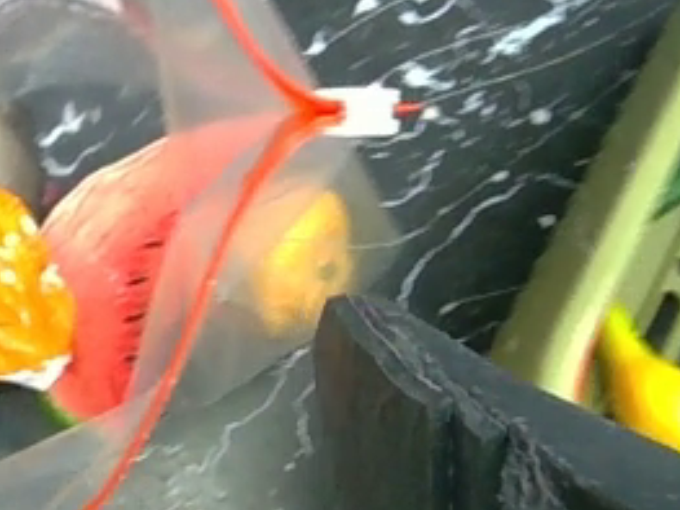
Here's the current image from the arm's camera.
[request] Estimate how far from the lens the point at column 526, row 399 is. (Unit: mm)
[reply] 109mm or so.
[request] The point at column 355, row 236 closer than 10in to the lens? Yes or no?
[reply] No.
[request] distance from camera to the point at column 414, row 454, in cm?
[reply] Approximately 11.3cm.
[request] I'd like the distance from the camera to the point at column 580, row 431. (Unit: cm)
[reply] Its depth is about 10.1cm.
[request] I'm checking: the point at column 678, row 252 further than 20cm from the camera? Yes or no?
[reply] Yes.
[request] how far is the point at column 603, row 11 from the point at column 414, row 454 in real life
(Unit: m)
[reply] Best guess: 0.468m.
